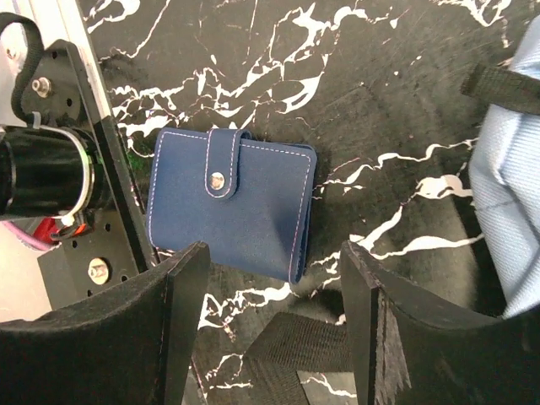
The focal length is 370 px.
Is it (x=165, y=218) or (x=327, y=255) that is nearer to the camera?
(x=327, y=255)

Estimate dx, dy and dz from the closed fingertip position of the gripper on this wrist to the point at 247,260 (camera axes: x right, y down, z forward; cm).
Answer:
(-1.3, 1.3, 5.6)

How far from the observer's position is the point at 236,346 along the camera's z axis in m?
0.233

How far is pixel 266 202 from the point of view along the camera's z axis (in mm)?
197

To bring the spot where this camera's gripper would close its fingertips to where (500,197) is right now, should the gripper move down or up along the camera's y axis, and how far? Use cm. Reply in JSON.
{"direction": "up", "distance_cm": 2.1}

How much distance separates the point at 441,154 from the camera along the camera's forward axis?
17.3 cm

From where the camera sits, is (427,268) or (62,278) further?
(62,278)

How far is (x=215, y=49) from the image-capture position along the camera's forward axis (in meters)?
0.229

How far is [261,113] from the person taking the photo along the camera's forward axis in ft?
0.711

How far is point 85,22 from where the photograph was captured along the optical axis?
28.0 centimetres

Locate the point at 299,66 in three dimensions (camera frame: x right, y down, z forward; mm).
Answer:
(17, -76, 204)

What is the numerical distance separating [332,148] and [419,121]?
4.7 centimetres

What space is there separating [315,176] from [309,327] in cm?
8.2

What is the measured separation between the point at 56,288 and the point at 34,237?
4.9 cm

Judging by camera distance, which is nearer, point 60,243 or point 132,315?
point 132,315

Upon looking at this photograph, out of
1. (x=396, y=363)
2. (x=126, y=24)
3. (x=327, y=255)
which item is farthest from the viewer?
(x=126, y=24)

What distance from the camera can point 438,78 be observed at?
0.172 m

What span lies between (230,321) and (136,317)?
0.163 meters

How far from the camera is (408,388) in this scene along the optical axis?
63 mm

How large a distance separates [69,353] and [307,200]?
144 mm

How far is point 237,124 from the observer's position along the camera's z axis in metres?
0.224

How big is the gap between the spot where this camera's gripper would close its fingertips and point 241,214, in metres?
0.059

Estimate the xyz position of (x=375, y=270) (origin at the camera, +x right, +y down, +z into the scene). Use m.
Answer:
(0.031, 0.020, 0.104)

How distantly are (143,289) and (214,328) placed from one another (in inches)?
6.27

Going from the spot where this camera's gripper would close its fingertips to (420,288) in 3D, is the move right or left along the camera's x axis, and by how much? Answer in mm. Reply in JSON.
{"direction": "right", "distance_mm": 37}

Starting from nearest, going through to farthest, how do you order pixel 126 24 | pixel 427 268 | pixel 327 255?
pixel 427 268 → pixel 327 255 → pixel 126 24

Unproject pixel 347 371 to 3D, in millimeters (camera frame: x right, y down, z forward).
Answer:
(40, 88, 187)
